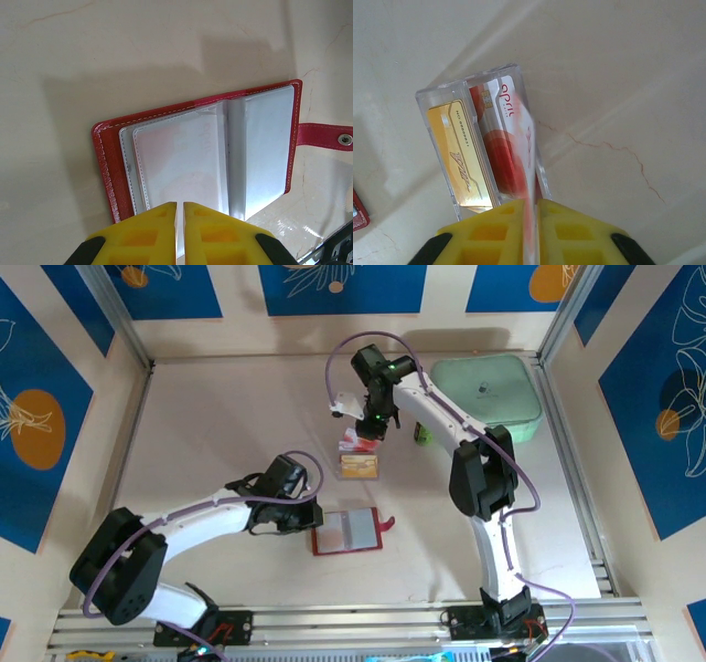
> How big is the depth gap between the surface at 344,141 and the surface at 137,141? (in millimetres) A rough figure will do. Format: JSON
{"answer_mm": 65}
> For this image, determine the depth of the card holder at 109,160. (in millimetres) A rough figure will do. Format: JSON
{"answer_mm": 107}
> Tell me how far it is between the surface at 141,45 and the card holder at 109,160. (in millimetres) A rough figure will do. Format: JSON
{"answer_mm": 59}
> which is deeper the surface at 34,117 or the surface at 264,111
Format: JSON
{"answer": "surface at 264,111"}
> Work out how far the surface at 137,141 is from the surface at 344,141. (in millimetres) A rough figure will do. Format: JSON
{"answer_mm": 169}
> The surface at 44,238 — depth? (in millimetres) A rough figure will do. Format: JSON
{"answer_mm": 104}
